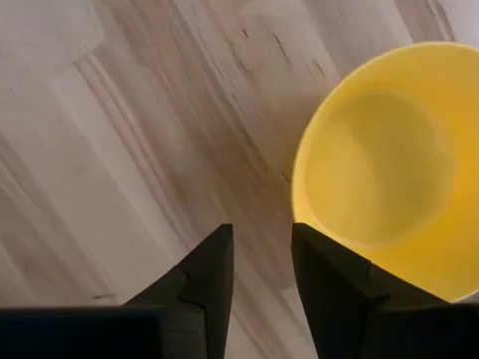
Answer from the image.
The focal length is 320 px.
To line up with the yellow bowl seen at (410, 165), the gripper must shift right.
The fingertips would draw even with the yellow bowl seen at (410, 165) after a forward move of 0.088 metres.
